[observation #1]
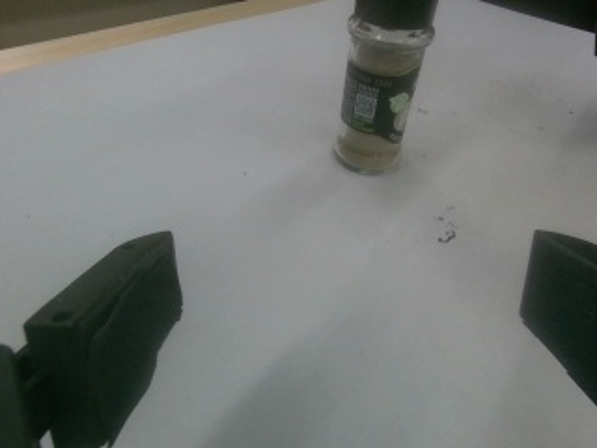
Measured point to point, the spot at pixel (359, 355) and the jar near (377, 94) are 126mm apart.
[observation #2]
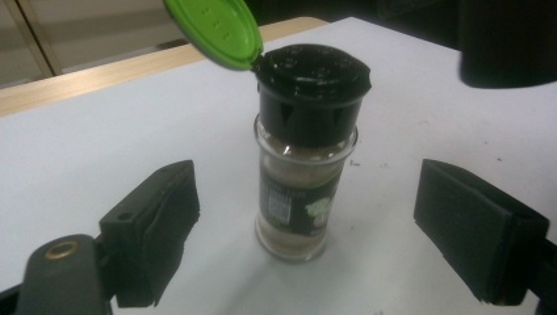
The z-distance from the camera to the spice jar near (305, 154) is 104mm.
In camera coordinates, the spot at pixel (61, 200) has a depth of 177mm.
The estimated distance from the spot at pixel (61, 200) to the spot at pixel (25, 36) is 1263mm.
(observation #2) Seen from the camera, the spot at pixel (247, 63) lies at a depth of 98mm.
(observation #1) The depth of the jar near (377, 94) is 201mm.
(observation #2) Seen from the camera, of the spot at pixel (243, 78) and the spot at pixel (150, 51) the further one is the spot at pixel (150, 51).
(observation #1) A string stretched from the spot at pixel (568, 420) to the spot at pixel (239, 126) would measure 228mm.
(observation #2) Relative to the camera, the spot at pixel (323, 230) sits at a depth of 152mm.
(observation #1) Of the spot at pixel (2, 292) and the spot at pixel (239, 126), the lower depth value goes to the spot at pixel (2, 292).
